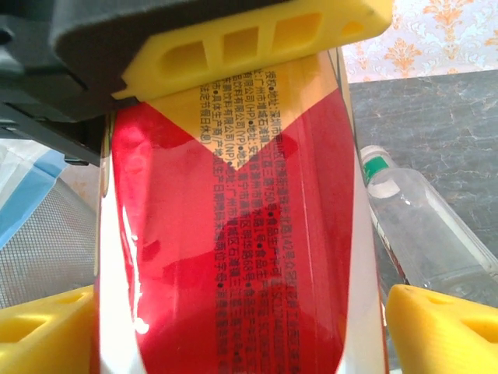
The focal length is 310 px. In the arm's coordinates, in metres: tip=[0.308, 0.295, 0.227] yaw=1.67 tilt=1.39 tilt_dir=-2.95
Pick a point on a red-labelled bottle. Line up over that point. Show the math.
Red-labelled bottle: at (234, 258)
Where the gripper would land: (253, 299)
Error right in the image ~ 0.012 m (measured parallel to the ground, though from here the point appears left of the landing spot)
Error up in the image ~ -0.011 m (measured parallel to the ground, though from here the point appears above the landing spot)
Image right, in the arm's axes = (cos(yaw), sin(yaw)) = (cos(1.67), sin(1.67)) = (-0.099, 0.995)
Image up, in the arm's axes = (-sin(yaw), cos(yaw)) = (-0.995, -0.099)
Move = error right * image right + error up * image up = 0.012 * (-0.099, 0.995) + (-0.011) * (-0.995, -0.099) = (0.010, 0.013) m
New position = tip + move = (0.308, 0.295) + (0.010, 0.013) = (0.318, 0.308) m
Distance to move = sqrt(0.010**2 + 0.013**2) = 0.016 m
Lined up before the move (within 0.02 m)? 0.016 < 0.02, so yes
